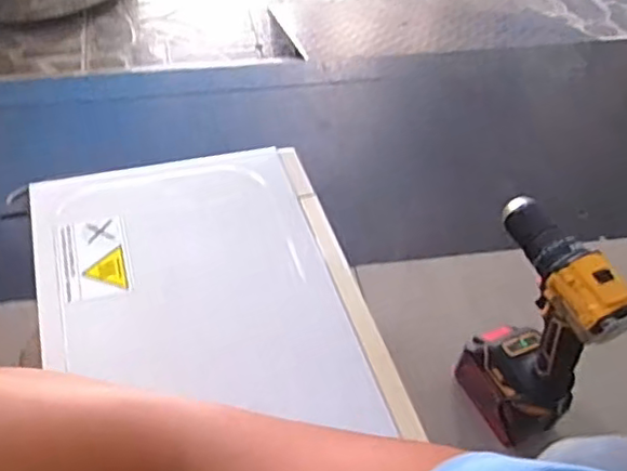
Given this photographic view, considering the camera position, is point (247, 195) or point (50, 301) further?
point (247, 195)

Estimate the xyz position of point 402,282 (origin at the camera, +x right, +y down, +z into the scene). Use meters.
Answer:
(0.125, 0.066, 0.942)

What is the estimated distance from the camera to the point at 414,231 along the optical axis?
1056 mm

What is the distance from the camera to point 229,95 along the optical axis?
3.692 ft

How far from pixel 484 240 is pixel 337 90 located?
417mm

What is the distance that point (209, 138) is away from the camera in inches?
44.62

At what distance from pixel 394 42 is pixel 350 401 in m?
1.062

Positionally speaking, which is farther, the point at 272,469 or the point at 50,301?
the point at 50,301

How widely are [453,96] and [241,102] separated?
421 mm

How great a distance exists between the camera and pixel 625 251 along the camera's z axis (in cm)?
103.7

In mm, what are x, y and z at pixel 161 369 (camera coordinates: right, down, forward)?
(-129, 114, 548)

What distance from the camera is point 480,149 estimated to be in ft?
3.976

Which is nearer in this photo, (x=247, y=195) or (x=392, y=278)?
(x=247, y=195)

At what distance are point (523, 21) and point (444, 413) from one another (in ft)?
3.614

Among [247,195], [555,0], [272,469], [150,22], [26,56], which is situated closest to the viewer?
[272,469]

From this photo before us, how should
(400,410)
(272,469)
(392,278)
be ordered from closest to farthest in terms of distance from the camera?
(272,469)
(400,410)
(392,278)

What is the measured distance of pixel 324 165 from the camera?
1.131 m

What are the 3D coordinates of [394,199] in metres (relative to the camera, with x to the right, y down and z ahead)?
(0.130, -0.058, 1.084)

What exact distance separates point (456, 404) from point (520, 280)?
18.4 centimetres

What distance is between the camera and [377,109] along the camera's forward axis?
1252 mm

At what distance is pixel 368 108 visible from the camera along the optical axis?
4.100ft

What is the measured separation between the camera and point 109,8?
1.656 m

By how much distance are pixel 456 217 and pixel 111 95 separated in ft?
2.050
